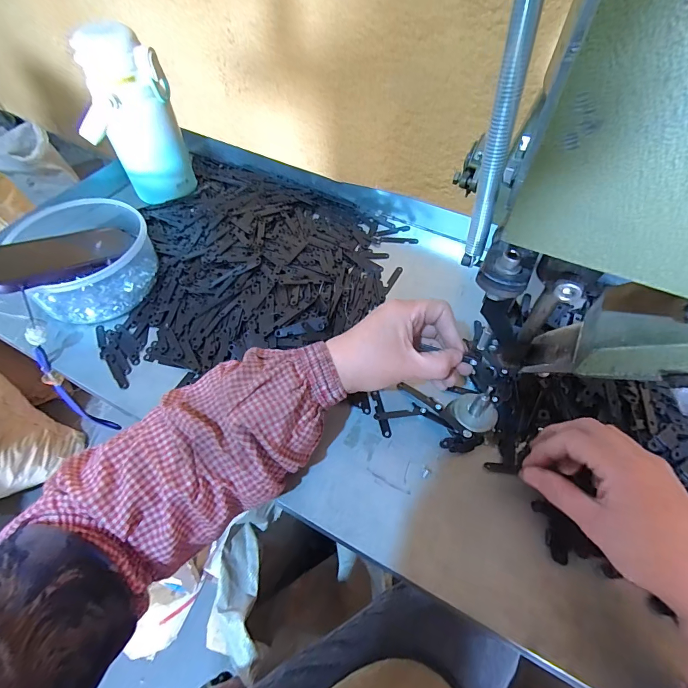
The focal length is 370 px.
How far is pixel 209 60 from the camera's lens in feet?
4.572

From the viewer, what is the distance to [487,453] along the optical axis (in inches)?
13.56

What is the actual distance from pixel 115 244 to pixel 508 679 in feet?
2.331

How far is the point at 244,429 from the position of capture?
270 mm

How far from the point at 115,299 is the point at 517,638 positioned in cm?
49.1

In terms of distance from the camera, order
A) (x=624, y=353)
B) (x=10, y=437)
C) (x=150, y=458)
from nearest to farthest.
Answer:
(x=624, y=353)
(x=150, y=458)
(x=10, y=437)

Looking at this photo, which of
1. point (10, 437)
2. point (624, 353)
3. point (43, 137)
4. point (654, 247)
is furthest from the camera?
point (43, 137)

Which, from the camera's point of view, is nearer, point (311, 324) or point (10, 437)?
point (311, 324)

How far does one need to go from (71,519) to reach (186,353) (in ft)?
0.600

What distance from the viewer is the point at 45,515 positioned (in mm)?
254

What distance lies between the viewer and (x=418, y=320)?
31.1 centimetres

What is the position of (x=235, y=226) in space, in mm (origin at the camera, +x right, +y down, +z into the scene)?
(-146, -158, 502)

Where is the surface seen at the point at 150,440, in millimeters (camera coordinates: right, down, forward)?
(-144, 72, 279)

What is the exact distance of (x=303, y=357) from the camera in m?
0.306

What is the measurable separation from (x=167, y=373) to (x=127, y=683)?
0.950 m

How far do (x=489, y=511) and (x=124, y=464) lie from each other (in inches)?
11.48

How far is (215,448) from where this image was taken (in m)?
0.282

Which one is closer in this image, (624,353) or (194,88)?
(624,353)

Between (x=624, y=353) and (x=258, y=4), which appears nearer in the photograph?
(x=624, y=353)

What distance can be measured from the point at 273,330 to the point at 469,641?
0.398 metres

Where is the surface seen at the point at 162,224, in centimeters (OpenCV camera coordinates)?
(-25.3, -16.7, 52.1)

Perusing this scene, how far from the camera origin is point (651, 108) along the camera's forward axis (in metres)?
0.112

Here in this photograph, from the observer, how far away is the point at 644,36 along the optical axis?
102 millimetres
